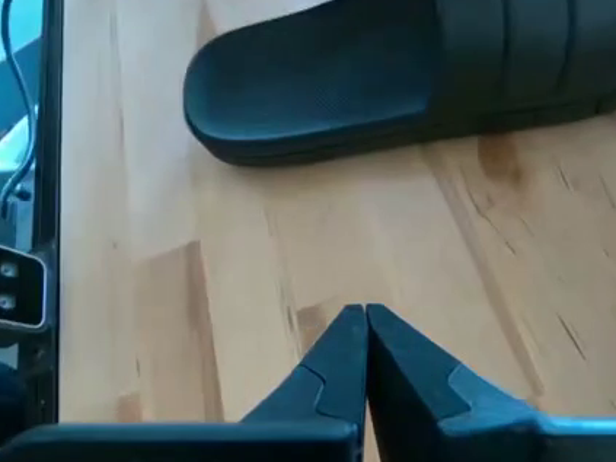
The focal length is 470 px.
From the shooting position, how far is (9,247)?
26.9 centimetres

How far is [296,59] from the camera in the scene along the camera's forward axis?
0.24 metres

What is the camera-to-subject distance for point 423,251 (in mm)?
207

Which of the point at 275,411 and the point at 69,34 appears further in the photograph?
the point at 69,34

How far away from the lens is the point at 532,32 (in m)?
0.17

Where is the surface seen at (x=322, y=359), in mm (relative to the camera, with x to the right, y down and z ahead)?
(2, 21, 76)

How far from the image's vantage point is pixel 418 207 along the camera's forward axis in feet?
0.71

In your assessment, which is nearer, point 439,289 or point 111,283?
point 439,289

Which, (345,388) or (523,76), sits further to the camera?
(523,76)

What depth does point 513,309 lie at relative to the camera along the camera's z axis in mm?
185

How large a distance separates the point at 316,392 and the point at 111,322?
21.8 centimetres

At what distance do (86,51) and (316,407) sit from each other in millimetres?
374

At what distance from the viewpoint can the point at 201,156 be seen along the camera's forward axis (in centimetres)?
27.5

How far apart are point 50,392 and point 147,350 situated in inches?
2.44

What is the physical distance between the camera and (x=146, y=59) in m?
0.33

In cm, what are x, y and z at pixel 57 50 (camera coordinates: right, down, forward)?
(-19.3, -13.9, 37.2)

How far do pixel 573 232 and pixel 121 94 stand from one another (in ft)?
0.93

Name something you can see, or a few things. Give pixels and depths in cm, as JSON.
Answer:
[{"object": "flat slide", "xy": [460, 53], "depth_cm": 17.8}]
